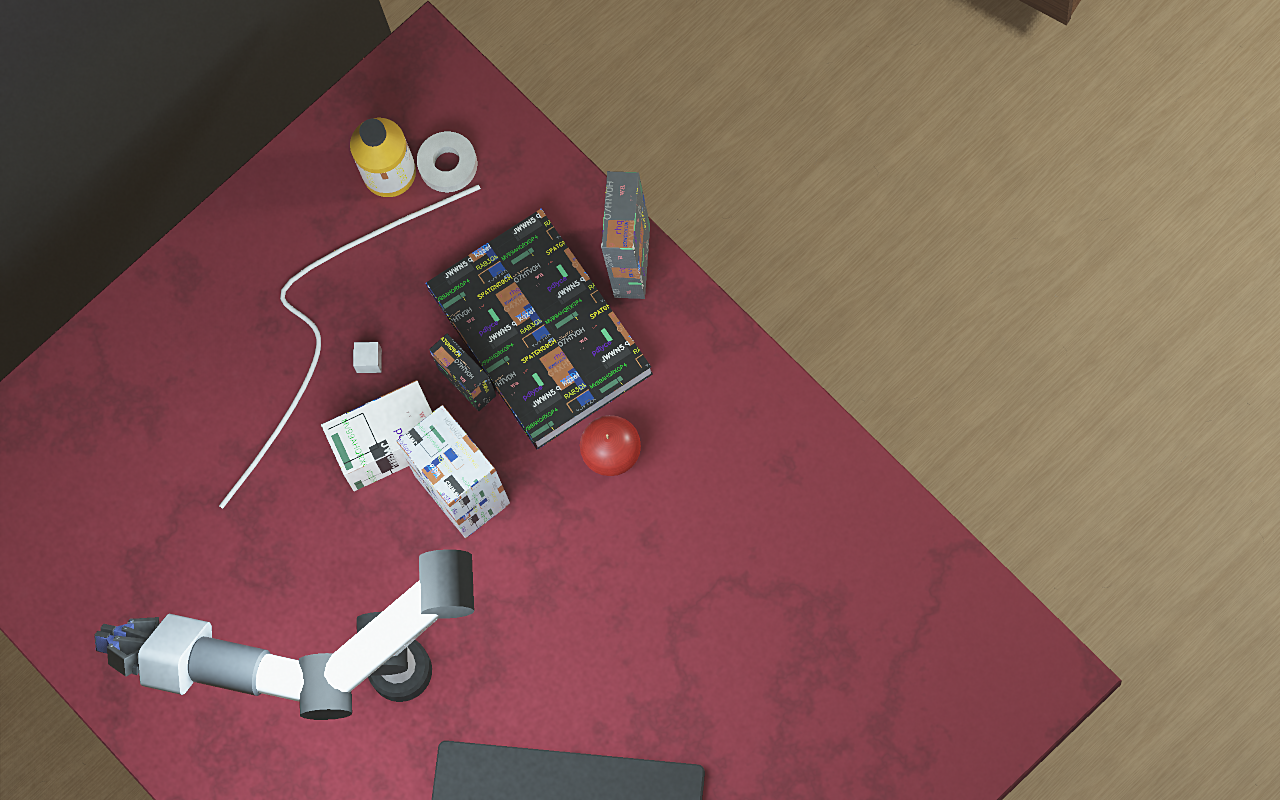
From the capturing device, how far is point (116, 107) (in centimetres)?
405.8

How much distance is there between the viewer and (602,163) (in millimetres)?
4824

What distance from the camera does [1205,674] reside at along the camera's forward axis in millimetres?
4547

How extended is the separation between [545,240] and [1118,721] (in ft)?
3.790

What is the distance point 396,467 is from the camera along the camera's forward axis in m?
3.882

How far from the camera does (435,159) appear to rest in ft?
13.122

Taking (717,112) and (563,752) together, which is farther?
(717,112)

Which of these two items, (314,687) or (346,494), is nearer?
(314,687)

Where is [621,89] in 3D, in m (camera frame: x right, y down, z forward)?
(-0.027, -0.451, 4.854)

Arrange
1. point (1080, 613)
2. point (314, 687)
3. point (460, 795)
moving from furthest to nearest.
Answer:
point (1080, 613), point (460, 795), point (314, 687)

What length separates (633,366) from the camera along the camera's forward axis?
3880 millimetres

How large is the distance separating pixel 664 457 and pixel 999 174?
1091 millimetres

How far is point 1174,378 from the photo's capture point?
15.316ft

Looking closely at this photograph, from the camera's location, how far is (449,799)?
3769 millimetres

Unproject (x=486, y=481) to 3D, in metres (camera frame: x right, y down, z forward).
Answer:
(-0.172, 0.091, 3.744)

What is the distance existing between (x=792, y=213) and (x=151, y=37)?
113.7 centimetres

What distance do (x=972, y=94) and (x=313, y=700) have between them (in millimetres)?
1735

